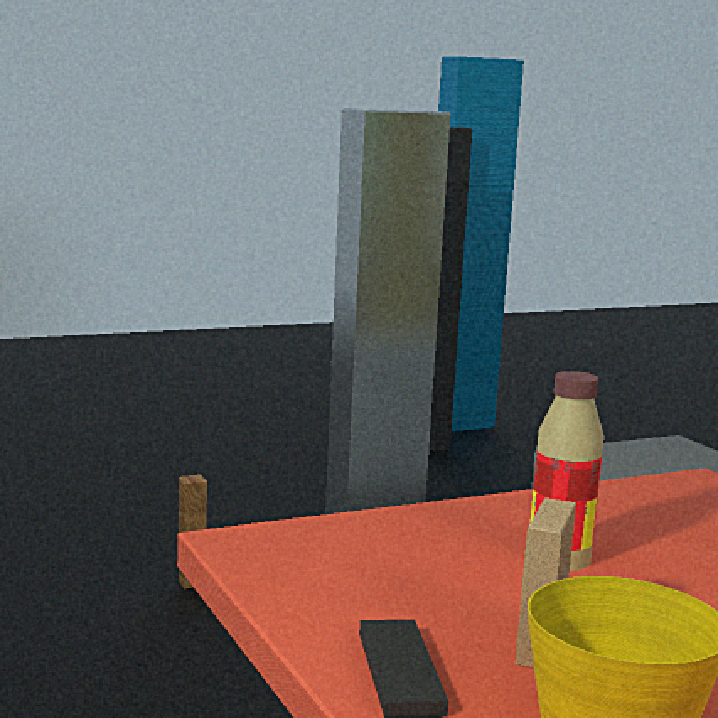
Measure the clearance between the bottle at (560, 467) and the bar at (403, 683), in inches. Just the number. 6.0
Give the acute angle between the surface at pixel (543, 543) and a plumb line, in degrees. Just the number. 0
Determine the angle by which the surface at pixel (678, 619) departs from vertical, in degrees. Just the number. 10
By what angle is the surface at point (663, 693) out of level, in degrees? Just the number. 79
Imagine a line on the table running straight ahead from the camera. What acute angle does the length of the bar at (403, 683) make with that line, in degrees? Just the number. 9
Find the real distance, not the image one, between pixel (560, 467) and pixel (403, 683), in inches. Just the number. 9.3
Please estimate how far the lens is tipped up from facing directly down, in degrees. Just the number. 77
